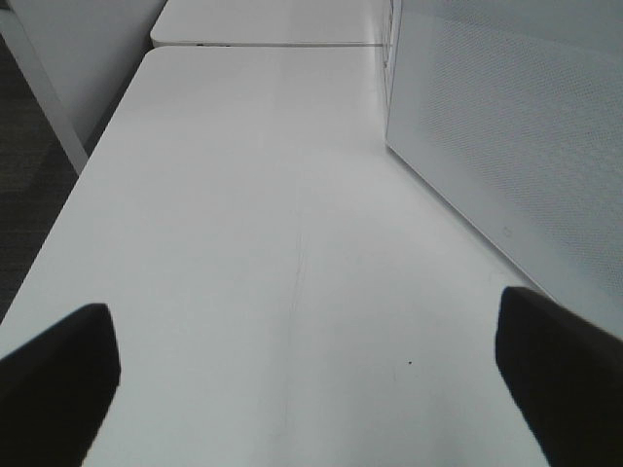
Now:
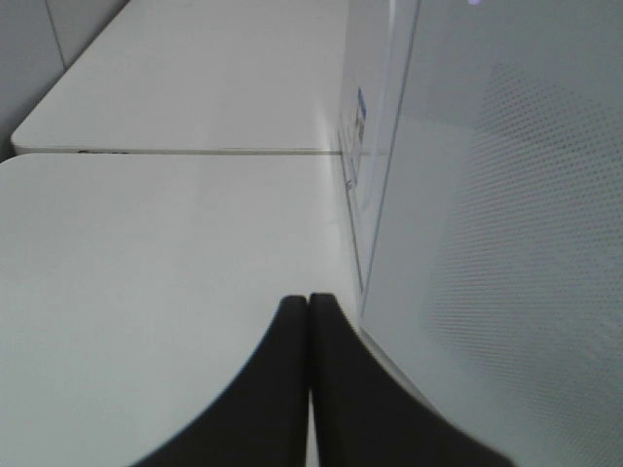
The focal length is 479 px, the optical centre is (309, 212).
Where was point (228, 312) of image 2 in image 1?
[304, 140]
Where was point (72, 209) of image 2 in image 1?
[200, 82]
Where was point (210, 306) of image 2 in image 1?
[293, 137]
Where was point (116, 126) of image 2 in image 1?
[219, 27]
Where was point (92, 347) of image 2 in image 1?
[228, 155]
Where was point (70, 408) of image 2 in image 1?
[221, 180]
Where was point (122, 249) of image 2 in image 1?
[235, 105]
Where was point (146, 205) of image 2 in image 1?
[247, 80]
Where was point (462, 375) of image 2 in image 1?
[434, 153]
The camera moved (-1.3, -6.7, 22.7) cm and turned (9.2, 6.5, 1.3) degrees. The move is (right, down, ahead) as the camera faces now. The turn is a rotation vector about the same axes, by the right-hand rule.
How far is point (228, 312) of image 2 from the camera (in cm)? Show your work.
In image 1: (304, 140)
Lens distortion: small
With the camera's turn undone = (304, 140) rotated by (-9.2, -6.5, -1.3) degrees = (249, 218)
Shift in y = 218 − 312 = -94 px
Pixels from centre = 218 − 212 = 6 px
Depth = (focal length × move down − pixels from centre × move ahead) ÷ shift = (479 × (-6.7) − 6 × 22.7) ÷ (-94) = (-3209.3 − 136.2) ÷ (-94) = -3345.5 ÷ (-94) = 35.6 cm
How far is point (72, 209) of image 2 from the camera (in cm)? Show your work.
In image 1: (200, 82)
Lens distortion: small
With the camera's turn undone = (200, 82) rotated by (-9.2, -6.5, -1.3) degrees = (143, 162)
Shift in x = 143 − 72 = 71 px
Pixels from centre = 143 − 309 = -166 px
Depth = (focal length × move right − pixels from centre × move ahead) ÷ shift = (479 × (-1.3) − (-166) × 22.7) ÷ 71 = (-622.7 − (-3768.2)) ÷ 71 = 3145.5 ÷ 71 = 44.3 cm
